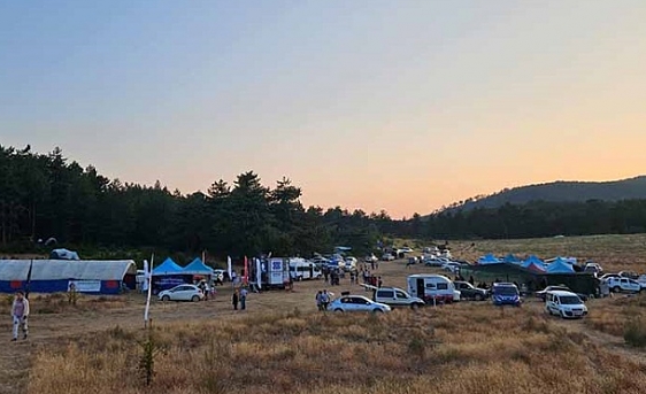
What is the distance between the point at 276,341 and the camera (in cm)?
2130

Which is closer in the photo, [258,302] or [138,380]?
[138,380]

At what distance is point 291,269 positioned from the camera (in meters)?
68.1

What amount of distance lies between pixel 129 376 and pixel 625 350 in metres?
15.7

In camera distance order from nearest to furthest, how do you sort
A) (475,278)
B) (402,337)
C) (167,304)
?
(402,337), (167,304), (475,278)

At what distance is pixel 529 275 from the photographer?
49180 millimetres

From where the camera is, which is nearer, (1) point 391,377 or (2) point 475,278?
(1) point 391,377

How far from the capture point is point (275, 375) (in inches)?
586

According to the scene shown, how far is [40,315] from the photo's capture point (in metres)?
33.2

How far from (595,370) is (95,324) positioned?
22538mm

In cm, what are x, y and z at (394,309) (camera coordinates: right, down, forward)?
(417, 654, 3522)

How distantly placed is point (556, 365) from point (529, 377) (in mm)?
2232

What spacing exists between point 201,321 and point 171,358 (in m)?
12.7

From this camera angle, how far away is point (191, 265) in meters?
53.2

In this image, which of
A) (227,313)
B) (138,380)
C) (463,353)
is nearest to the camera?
(138,380)

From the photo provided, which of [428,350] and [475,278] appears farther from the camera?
[475,278]

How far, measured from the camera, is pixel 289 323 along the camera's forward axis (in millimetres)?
27038

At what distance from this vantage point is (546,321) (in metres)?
28.4

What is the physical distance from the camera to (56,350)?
1886 cm

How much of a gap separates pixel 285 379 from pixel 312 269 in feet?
192

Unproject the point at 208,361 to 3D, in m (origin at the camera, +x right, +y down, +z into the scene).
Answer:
(-3.14, 4.52, 16.72)

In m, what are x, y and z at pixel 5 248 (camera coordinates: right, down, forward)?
(-40.58, 6.62, 77.70)

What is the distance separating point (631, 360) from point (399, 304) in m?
20.6
